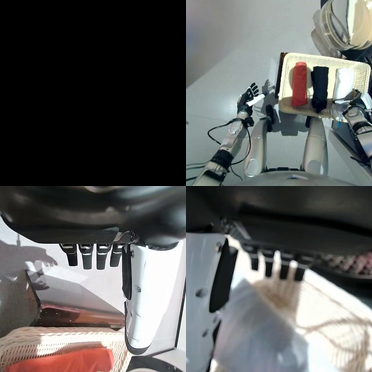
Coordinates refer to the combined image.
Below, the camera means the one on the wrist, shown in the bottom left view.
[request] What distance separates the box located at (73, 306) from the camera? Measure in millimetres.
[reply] Its depth is about 303 mm.
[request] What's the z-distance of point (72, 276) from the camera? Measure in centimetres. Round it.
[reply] Roughly 69 cm from the viewpoint.
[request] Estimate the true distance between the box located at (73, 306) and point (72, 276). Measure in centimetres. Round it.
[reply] I'd say 40 cm.
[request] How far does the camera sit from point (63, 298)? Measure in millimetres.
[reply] Somewhere near 335 mm.
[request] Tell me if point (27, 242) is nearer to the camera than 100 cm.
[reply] Yes.
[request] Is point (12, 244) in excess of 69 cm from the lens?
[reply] No.
